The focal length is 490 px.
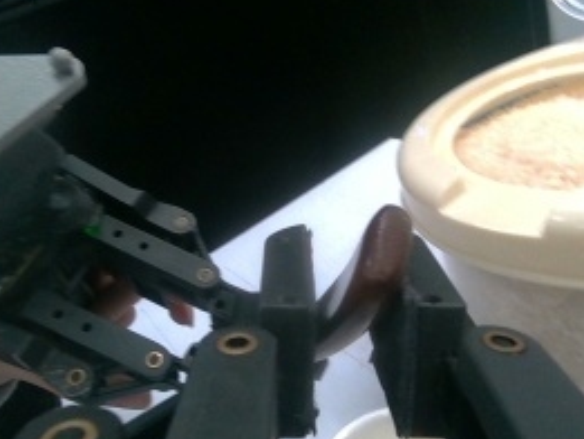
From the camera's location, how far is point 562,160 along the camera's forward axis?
0.603 feet

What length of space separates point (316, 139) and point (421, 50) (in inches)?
17.81

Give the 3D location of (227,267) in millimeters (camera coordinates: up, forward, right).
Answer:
(-52, 521, -69)

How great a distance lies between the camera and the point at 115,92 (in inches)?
43.54

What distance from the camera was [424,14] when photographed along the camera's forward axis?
1490mm

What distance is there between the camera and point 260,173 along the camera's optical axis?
4.449 feet

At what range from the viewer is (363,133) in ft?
4.937

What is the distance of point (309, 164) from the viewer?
56.47 inches

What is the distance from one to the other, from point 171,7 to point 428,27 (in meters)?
0.794

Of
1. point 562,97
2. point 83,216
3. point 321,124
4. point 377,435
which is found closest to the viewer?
point 83,216

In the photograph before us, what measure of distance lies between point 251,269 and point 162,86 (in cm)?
80.0

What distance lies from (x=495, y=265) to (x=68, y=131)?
108.3 centimetres

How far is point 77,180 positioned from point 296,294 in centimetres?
12.6

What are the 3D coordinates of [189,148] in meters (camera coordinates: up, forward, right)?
(0.175, 1.228, -0.257)

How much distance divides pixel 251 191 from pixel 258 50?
369mm

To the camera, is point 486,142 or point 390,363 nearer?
point 390,363

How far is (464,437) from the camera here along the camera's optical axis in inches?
2.79

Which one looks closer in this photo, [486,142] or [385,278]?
[385,278]

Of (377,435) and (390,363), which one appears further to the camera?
(377,435)

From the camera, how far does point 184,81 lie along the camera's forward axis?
1.187 meters

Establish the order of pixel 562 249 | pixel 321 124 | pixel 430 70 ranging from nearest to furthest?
pixel 562 249 < pixel 321 124 < pixel 430 70

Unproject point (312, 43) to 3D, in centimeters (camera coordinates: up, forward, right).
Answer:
(48.2, 135.7, 5.6)

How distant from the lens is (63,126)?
1.062 metres
